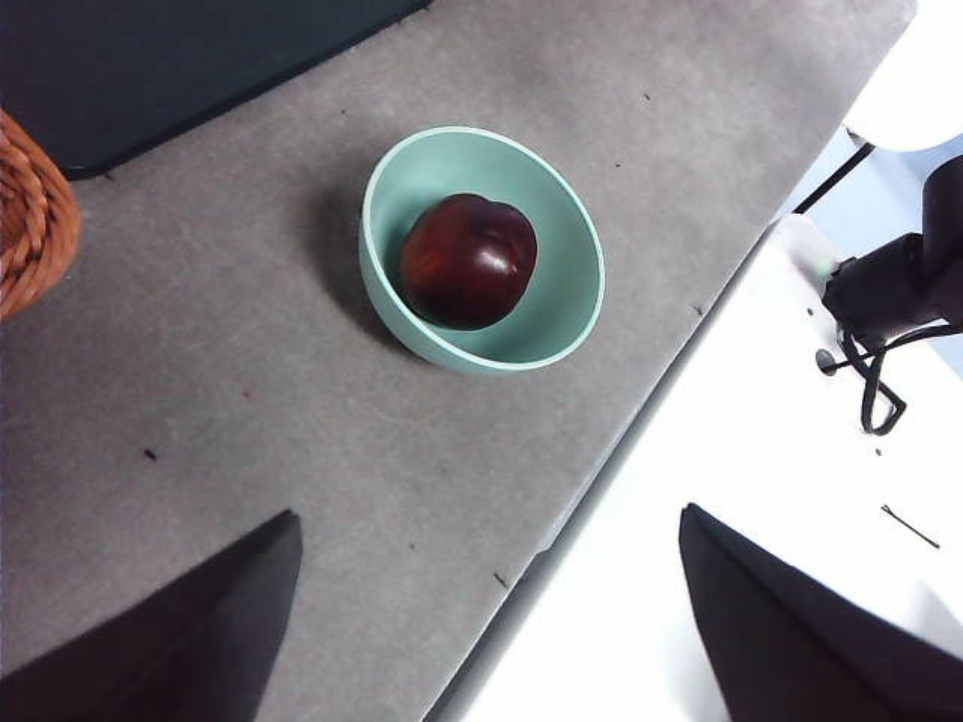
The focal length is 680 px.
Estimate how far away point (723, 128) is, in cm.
51.0
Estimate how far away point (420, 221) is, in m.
0.314
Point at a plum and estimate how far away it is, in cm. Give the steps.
Pixel: (468, 260)
Opposite edges: (444, 326), (487, 199)
Size in the image = sqrt((487 - 444)^2 + (326 - 199)^2) = 134 px
Actual size ≈ 6.1 cm
Depth = focal length * actual size / size in the image = 680 * 6.1 / 134 = 31.0 cm
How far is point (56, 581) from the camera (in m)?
0.241
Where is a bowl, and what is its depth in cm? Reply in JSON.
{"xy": [565, 322], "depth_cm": 32.9}
